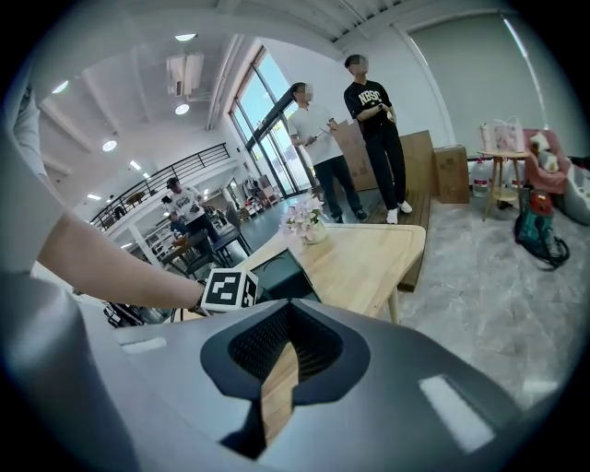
Query: Distance from the surface at (x=326, y=251) to the surface at (x=252, y=228)?
Result: approximately 318 cm
Query: Distance from the surface at (x=377, y=195) to the surface at (x=403, y=192)?
Result: approximately 65 cm
Query: Distance from the surface at (x=246, y=203) to the surface at (x=395, y=273)?
Result: approximately 506 cm
Query: Depth to the surface at (x=403, y=192), please.
Result: approximately 123 cm
Query: Is it the case that the surface at (x=246, y=203) is closer to the camera than the surface at (x=377, y=195)? Return a boolean.
Result: false
Query: Depth-wise, which is further back, the surface at (x=252, y=228) or the surface at (x=326, y=251)?
Result: the surface at (x=252, y=228)
